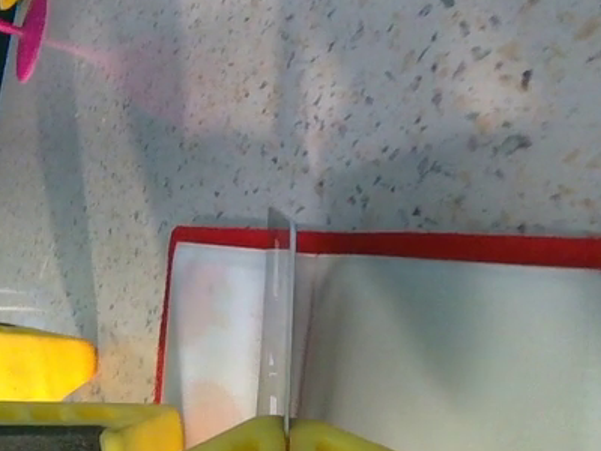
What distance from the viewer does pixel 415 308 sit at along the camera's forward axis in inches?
4.45

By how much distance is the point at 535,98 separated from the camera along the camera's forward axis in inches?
4.16

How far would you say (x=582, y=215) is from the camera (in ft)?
0.314

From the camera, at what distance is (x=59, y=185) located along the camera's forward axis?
1.093ft

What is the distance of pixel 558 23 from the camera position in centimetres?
10.5

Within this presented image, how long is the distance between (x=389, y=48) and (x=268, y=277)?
0.062 m

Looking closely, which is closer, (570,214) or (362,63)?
(570,214)

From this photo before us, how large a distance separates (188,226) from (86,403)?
0.064 meters

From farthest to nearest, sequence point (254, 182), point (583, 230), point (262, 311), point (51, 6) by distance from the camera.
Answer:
point (51, 6) > point (254, 182) > point (262, 311) > point (583, 230)

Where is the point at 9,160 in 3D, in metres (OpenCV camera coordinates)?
(-0.229, -0.051, 0.455)

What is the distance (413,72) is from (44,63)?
36.0 cm

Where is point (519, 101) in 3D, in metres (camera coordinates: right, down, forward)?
(0.040, -0.023, 0.108)

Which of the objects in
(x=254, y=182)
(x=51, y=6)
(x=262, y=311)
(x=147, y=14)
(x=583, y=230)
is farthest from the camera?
(x=51, y=6)

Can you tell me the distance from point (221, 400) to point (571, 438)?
0.089 metres

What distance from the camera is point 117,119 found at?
275 mm

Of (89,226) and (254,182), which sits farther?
(89,226)

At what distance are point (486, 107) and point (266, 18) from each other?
9.3 centimetres

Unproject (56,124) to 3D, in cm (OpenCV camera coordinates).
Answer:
(-15.2, -6.3, 36.0)

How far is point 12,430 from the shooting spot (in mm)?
121

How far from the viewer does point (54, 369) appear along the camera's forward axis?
236 millimetres

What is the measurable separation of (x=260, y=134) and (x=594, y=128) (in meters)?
0.099

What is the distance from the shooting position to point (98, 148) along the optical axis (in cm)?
29.0

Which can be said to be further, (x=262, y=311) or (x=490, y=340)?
(x=262, y=311)
